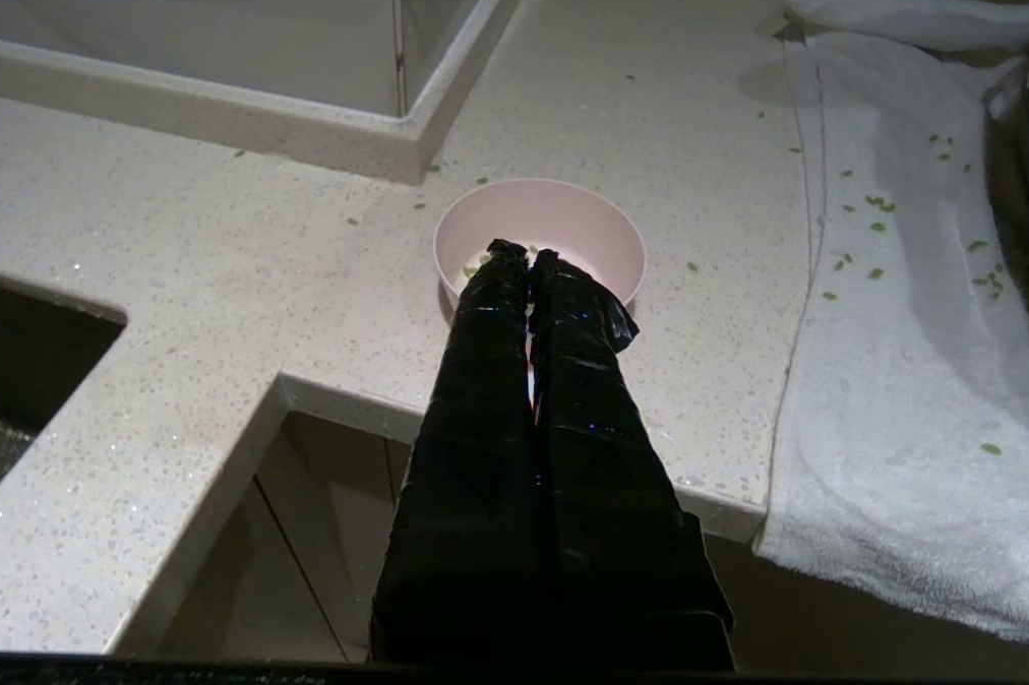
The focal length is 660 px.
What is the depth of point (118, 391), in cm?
35.3
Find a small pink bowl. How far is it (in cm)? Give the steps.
Location: (545, 213)
Edges: (433, 243), (642, 241)
Apparent size = sqrt((642 - 433)**2 + (243 - 241)**2) = 209 px
Physical size ~ 12.2 cm
Distance = focal length * physical size / apparent size = 660 * 12.2 / 209 = 38.5 cm
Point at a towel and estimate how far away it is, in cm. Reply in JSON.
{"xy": [939, 483], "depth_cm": 33.5}
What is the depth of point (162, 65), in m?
0.467
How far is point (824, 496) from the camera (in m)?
0.329
